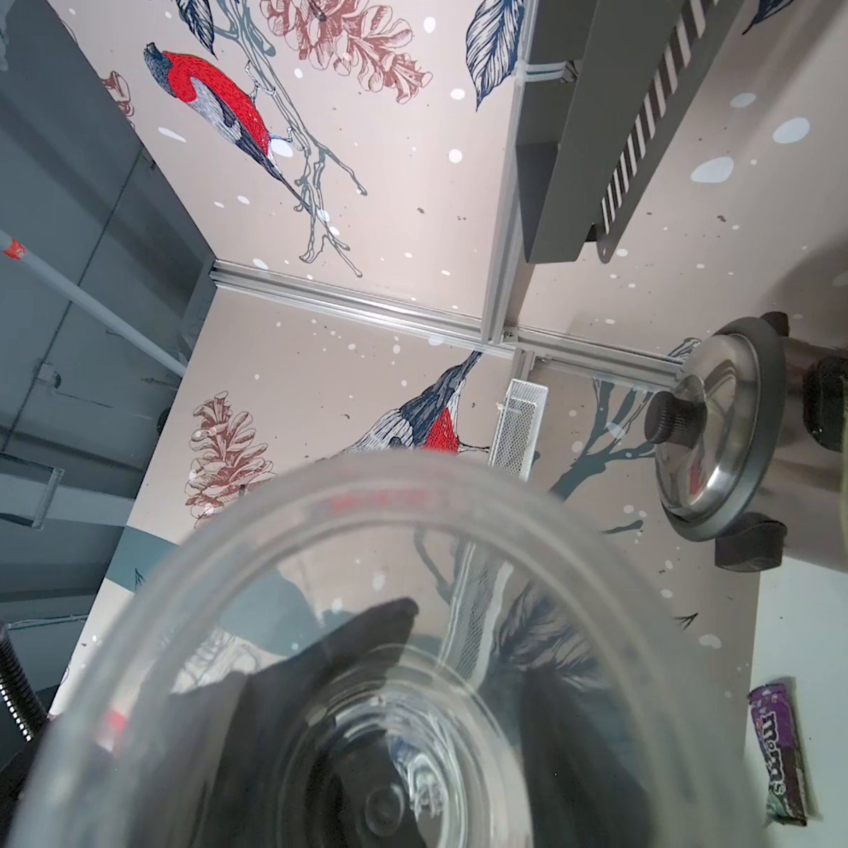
the lid at (714, 422) width	0.11 m.
